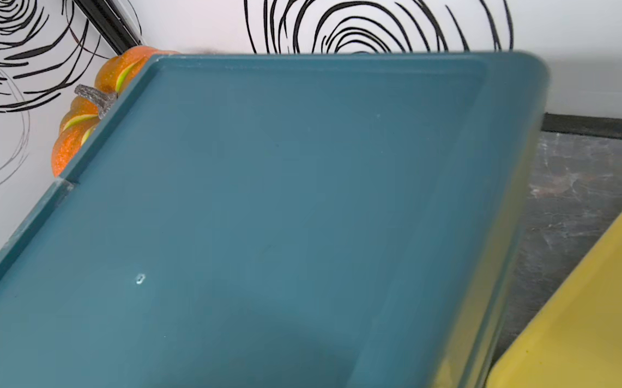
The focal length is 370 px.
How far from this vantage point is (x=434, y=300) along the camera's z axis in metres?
0.08

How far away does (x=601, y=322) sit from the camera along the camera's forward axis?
0.845ft

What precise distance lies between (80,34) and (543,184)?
67.9cm

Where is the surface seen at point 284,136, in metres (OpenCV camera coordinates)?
(-0.010, -0.018, 0.130)

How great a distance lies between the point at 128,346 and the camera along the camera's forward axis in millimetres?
102

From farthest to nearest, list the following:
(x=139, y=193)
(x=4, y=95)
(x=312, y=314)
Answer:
(x=4, y=95)
(x=139, y=193)
(x=312, y=314)

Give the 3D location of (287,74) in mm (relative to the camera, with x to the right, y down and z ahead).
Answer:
(-11, -43, 149)

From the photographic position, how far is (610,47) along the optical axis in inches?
13.20

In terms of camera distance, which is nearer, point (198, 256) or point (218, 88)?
point (198, 256)

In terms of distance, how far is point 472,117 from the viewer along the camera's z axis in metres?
0.10

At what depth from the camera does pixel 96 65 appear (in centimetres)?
62.7

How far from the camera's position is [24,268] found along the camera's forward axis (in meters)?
0.14

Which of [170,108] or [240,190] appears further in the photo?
[170,108]

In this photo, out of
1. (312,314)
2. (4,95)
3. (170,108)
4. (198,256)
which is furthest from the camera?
(4,95)

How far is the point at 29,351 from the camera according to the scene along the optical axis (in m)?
0.12

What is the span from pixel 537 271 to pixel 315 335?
0.27 meters

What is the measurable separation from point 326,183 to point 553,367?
236mm

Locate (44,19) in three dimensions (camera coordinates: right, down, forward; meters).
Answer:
(-0.413, -0.249, 0.554)

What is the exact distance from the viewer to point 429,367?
7.4cm

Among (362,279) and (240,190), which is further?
(240,190)

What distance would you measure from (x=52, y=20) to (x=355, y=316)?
0.69m

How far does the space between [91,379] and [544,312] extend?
28.2 centimetres
